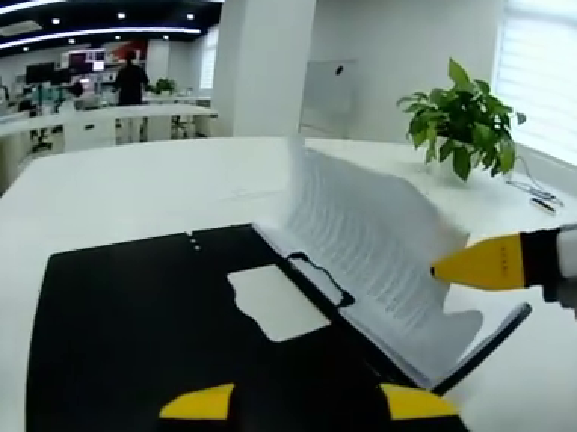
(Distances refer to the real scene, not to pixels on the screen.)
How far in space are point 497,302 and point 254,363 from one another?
25.9 cm

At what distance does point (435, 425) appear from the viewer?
0.066 m

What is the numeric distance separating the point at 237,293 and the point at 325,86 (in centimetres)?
349.9

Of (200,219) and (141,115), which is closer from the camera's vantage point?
(200,219)

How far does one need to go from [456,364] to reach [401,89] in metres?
3.070

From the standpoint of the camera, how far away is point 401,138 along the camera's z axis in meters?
2.867

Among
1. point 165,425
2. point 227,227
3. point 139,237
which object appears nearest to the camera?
point 165,425

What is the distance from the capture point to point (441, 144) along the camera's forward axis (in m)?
0.838

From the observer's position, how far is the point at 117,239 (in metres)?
0.354

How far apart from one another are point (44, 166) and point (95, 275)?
0.631 metres

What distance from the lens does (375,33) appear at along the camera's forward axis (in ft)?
9.620

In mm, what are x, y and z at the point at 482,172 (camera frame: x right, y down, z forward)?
(834, -203, 1187)

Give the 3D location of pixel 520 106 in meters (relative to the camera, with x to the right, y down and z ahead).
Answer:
(1.752, -0.894, 1.863)

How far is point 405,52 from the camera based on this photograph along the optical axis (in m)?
2.669

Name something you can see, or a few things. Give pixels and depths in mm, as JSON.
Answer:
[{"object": "potted plant", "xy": [462, 123], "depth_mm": 782}]

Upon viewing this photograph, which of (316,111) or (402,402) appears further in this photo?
(316,111)

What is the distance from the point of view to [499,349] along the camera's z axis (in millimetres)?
227

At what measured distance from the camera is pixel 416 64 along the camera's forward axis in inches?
102.38
